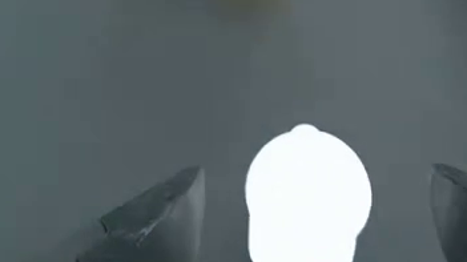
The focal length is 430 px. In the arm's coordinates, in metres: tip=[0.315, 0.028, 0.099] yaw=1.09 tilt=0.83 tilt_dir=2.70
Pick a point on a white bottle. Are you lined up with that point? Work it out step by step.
White bottle: at (308, 189)
Spot straight below the gripper: (310, 208)
Error right in the image ≈ 0.000 m
Error up in the image ≈ 0.007 m
Image right, in the arm's axes = (cos(yaw), sin(yaw)) = (cos(1.09), sin(1.09)) = (0.462, 0.887)
Image up, in the arm's axes = (-sin(yaw), cos(yaw)) = (-0.887, 0.462)
Move = error right × image right + error up × image up = 0.000 × (0.462, 0.887) + 0.007 × (-0.887, 0.462) = (-0.006, 0.003) m
Goal = tip + move = (0.315, 0.028) + (-0.006, 0.003) = (0.309, 0.031) m
Distance to move = √((-0.006)² + 0.003²) = 0.007 m
Lined up (within 0.02 m)? 0.007 < 0.02, so yes
